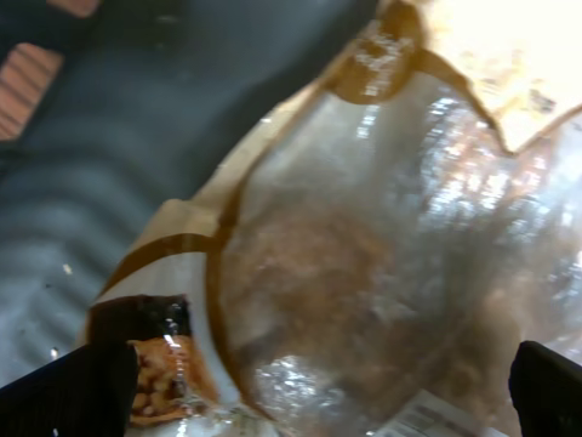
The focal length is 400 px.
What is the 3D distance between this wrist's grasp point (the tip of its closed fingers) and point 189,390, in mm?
36

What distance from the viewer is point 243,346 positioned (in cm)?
10.8

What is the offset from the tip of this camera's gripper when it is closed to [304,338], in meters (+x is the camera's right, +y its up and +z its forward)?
(-0.002, 0.001, 0.014)

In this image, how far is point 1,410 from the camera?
64 millimetres

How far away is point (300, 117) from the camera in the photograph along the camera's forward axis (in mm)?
102

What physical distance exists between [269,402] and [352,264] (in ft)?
0.144

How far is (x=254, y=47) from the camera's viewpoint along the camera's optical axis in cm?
10.5

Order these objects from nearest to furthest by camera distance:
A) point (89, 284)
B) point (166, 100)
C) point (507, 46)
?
point (507, 46) < point (166, 100) < point (89, 284)

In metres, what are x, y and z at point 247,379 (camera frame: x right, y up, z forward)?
(-0.011, -0.044, 0.108)

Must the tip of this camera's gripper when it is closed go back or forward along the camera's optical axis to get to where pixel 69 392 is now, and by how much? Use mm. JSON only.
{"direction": "back", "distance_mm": 17}

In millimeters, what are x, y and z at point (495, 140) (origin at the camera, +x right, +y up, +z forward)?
(50, 19, 93)

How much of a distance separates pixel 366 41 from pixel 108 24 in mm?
63

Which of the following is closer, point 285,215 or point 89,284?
point 285,215

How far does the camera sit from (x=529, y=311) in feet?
0.335

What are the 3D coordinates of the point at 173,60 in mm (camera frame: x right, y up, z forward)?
(-31, 42, 106)

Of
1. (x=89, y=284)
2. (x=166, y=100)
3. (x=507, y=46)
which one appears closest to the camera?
(x=507, y=46)

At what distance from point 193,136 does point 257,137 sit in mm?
22

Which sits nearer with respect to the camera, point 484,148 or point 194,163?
point 484,148

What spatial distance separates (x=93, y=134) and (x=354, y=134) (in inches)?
2.79

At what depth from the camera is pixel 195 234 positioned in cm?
10.6

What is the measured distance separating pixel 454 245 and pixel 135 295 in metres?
0.083

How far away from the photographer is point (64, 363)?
0.079 meters

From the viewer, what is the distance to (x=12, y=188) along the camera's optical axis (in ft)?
0.357

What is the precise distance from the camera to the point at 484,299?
102 millimetres

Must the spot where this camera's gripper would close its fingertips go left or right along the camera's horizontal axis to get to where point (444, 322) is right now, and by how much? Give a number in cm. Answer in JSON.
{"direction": "right", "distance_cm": 3.6}

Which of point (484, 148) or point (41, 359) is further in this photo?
point (41, 359)

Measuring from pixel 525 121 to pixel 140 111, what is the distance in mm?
100
